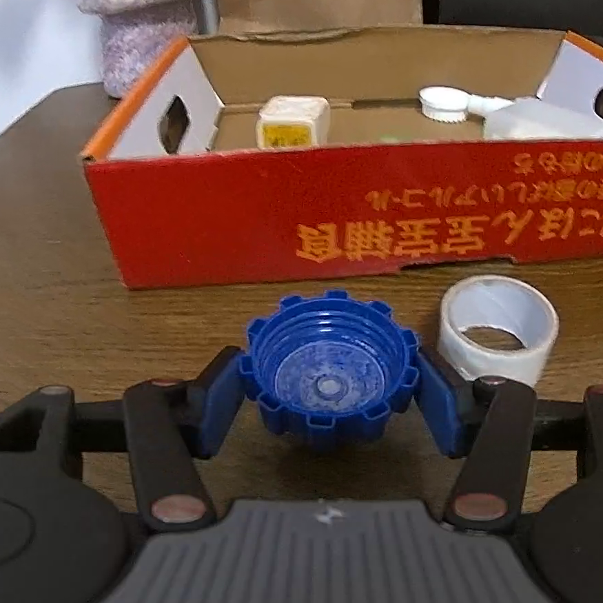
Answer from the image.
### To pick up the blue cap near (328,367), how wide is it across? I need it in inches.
2.0 inches.

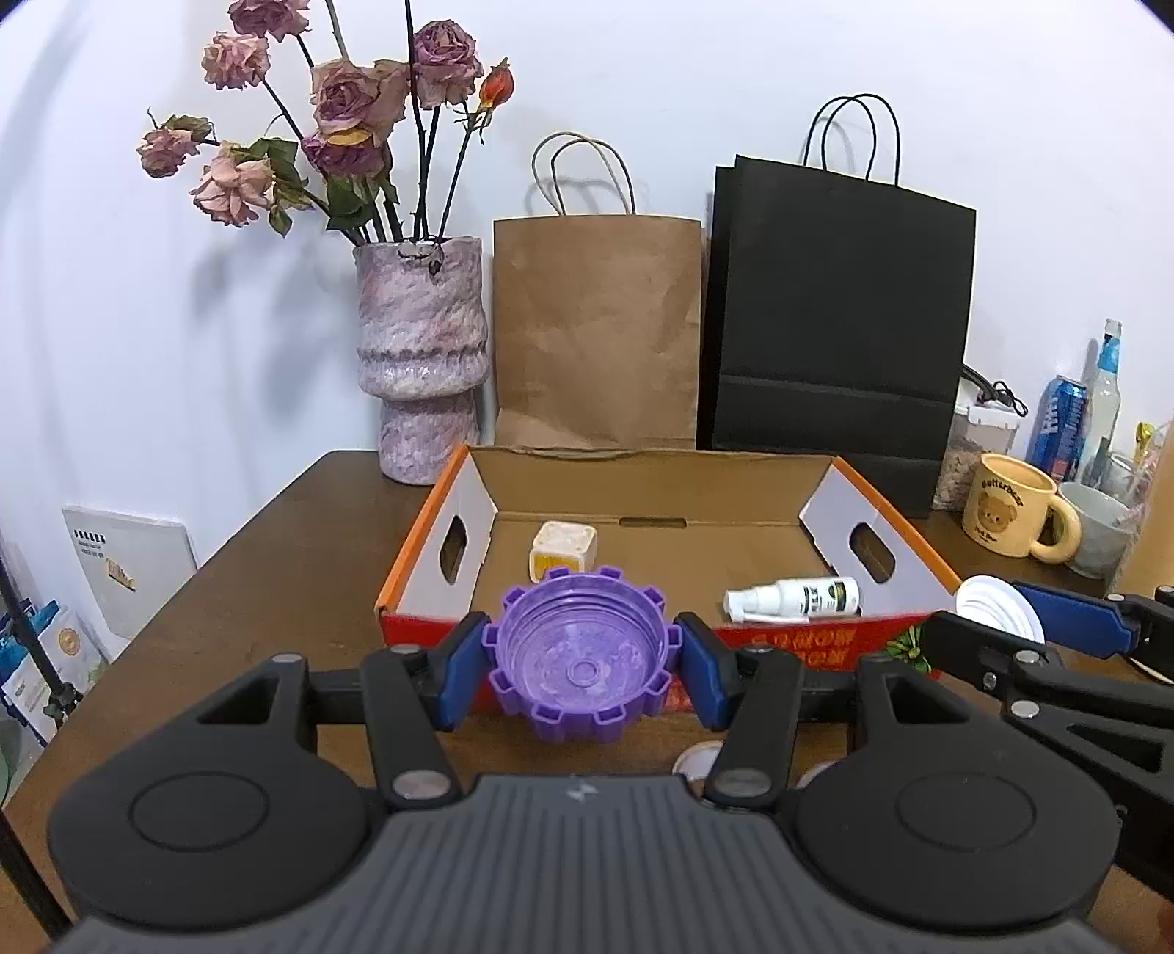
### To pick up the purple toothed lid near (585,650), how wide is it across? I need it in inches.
1.9 inches.

